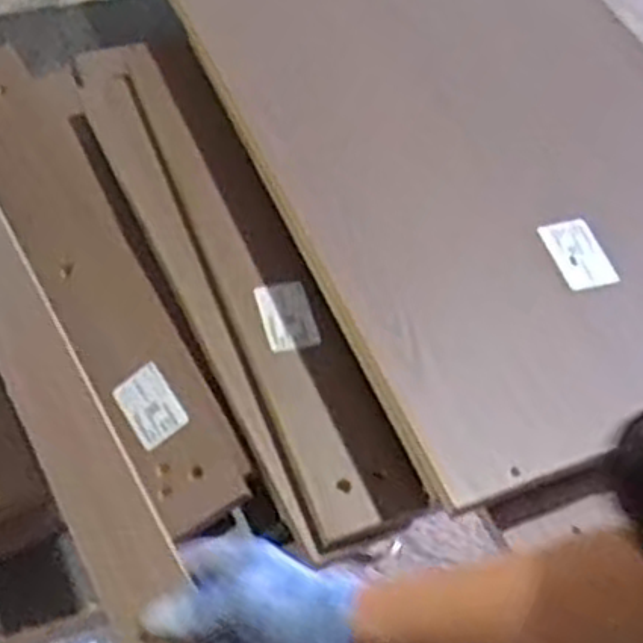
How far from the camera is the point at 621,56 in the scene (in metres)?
0.783

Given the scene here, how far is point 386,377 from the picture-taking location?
2.123ft

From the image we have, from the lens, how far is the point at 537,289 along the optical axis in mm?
698

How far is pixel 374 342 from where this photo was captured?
25.73 inches

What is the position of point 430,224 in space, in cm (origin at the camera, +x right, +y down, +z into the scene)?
(7.8, -7.0, 70.3)

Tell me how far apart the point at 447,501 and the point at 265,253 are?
0.245 meters

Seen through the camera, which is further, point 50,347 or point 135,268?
point 135,268

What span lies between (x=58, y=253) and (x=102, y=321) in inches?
2.93

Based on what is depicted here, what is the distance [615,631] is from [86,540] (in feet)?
0.947

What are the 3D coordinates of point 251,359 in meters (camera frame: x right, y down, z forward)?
(-0.051, 0.027, 0.721)

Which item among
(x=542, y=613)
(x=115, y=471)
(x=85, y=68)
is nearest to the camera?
(x=542, y=613)

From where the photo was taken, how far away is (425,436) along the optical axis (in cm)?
62.6

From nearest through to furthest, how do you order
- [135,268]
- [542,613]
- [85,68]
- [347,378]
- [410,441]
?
1. [542,613]
2. [410,441]
3. [347,378]
4. [135,268]
5. [85,68]

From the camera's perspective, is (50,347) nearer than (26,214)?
Yes

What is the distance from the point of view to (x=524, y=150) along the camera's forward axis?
747mm

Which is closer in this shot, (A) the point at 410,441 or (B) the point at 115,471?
(B) the point at 115,471

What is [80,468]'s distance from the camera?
0.589m

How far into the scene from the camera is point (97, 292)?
0.773 m

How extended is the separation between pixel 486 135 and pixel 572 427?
0.233 meters

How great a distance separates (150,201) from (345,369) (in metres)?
0.217

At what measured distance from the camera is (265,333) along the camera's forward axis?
2.380 ft

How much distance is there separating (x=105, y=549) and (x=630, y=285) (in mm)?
403

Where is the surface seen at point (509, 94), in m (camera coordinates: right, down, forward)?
(0.147, -0.178, 0.762)
